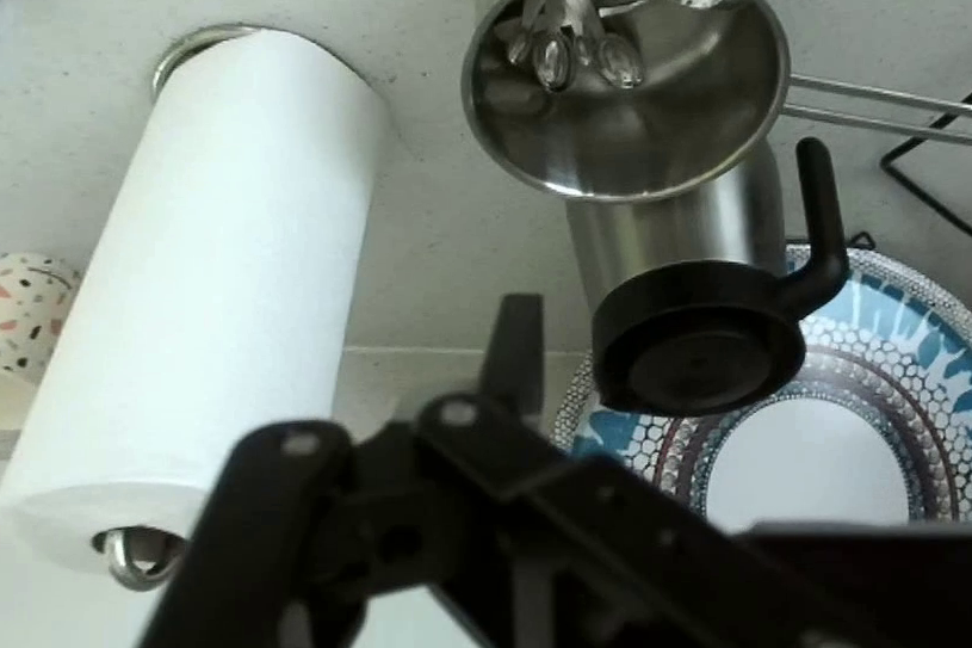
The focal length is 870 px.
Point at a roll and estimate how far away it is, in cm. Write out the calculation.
Position in the image: (223, 242)
Endpoints: (89, 263), (338, 363)
Apparent span = sqrt((338 - 89)^2 + (363 - 263)^2) = 268 px
Actual span: about 13.3 cm
Depth = focal length * actual span / apparent span = 870 * 13.3 / 268 = 43.2 cm
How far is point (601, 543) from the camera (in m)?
0.086
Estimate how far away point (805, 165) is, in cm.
54.2
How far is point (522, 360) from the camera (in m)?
0.133
